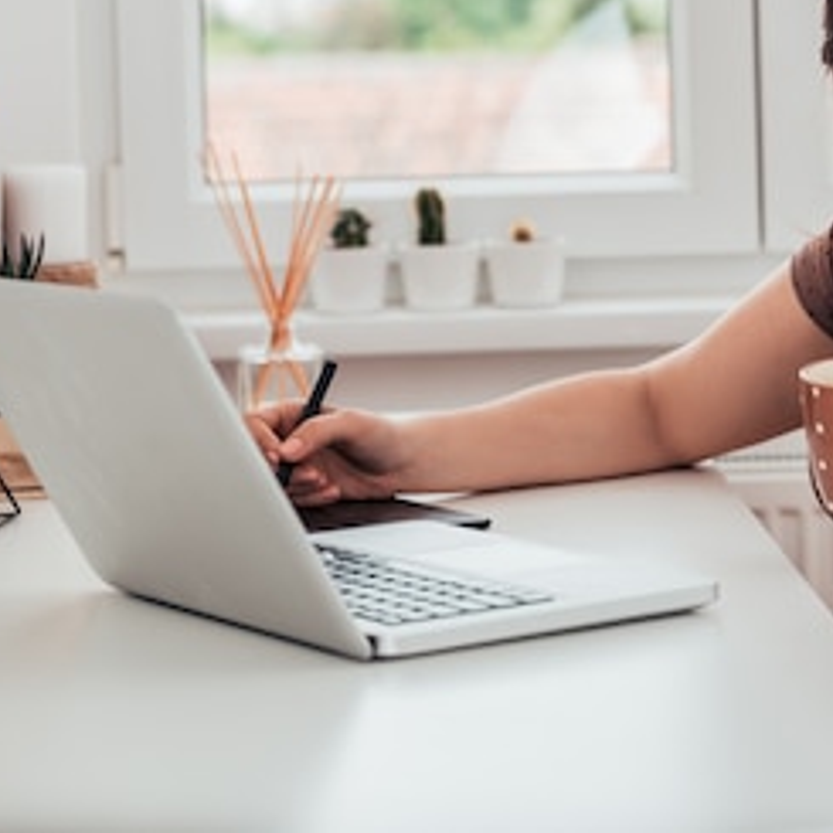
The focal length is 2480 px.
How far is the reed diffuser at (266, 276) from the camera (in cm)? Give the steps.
Edge pixels: (228, 150), (266, 407)
Real span ≈ 25.0 cm
Span in the image = sqrt((266 - 228)^2 + (407 - 150)^2) = 260 px
Depth = focal length * real span / span in the image = 2480 * 25.0 / 260 = 238.5 cm
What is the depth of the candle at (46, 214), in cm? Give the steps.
Edge pixels: (45, 163), (45, 264)
Real span ≈ 8.5 cm
Span in the image = 264 - 163 = 101 px
Depth = focal length * real span / span in the image = 2480 * 8.5 / 101 = 208.7 cm
